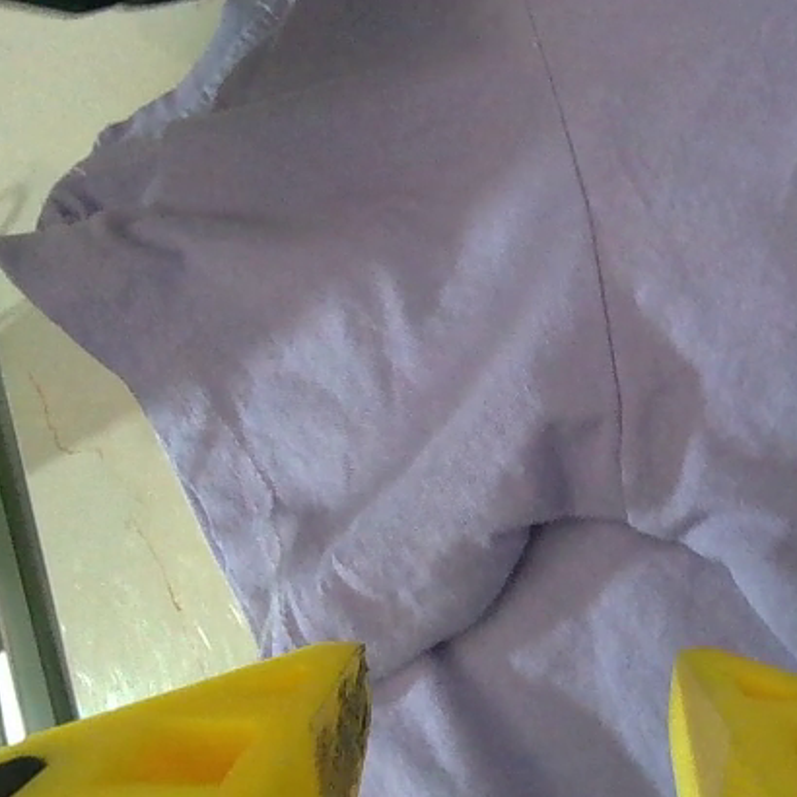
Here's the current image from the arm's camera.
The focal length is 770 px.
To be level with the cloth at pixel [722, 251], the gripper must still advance 3.4in.
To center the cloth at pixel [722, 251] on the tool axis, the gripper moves 1.6in right and 1.2in up.
